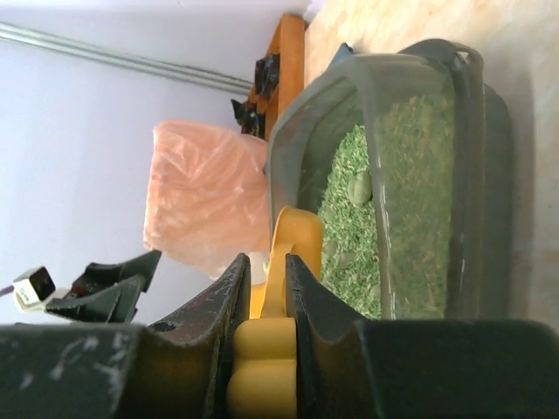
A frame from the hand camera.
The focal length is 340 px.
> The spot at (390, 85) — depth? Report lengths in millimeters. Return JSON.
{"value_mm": 194}
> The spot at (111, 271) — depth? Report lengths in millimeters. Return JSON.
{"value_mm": 534}
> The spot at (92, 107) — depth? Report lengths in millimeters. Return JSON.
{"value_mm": 886}
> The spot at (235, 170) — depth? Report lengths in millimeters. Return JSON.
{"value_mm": 550}
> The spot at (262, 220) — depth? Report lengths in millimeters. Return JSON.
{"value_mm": 575}
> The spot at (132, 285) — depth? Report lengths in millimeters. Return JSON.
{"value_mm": 440}
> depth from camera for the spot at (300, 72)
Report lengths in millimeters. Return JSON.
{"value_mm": 664}
